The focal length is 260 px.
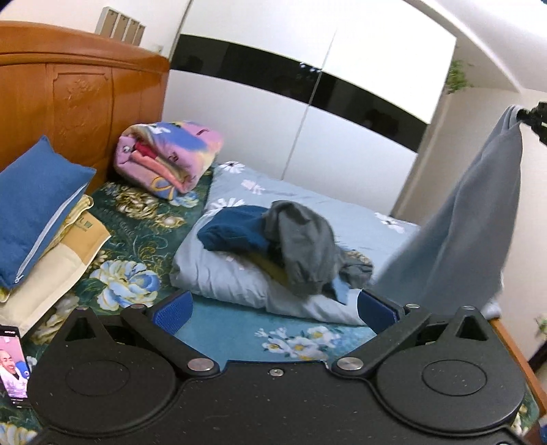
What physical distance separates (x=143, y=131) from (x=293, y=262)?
84.5 centimetres

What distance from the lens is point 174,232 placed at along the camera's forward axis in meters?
0.84

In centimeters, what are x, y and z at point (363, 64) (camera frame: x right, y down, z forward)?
(63.0, -122.4, 154.5)

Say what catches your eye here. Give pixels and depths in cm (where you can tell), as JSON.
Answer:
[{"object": "grey garment", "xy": [301, 240], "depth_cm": 66.4}, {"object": "rolled pink blanket", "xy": [168, 157], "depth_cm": 98.5}, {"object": "light blue garment", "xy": [458, 240]}, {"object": "folded quilt", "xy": [239, 274], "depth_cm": 66.9}, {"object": "lit phone", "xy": [12, 363]}, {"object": "wooden headboard", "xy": [68, 92]}]

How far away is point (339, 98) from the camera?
5.502ft

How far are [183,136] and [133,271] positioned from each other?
77.8cm

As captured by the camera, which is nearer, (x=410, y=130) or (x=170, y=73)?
(x=170, y=73)

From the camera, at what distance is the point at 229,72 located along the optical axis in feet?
5.04

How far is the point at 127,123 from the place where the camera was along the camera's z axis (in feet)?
3.11

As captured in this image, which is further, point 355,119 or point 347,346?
point 355,119

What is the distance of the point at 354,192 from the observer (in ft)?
6.67

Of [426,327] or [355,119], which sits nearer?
[426,327]

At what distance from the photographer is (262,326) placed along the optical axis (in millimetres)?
625

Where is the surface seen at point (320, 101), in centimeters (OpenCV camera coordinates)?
(30.4, -92.4, 168.5)

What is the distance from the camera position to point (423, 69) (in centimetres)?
154.4

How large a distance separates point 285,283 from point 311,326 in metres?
0.14

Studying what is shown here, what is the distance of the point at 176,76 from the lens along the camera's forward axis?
1.50m

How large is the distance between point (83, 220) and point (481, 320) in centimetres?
73.1
